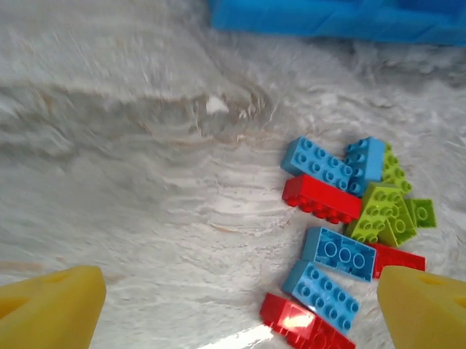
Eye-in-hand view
Question: Starting at the middle of the photo, does the path to the red lego at [319, 199] head towards or away from the left border?
Answer: Away from

Question: Which way should the adjoining light blue brick at [329, 249] slide to get farther from the centre of the photo, right or left?
Answer: Right

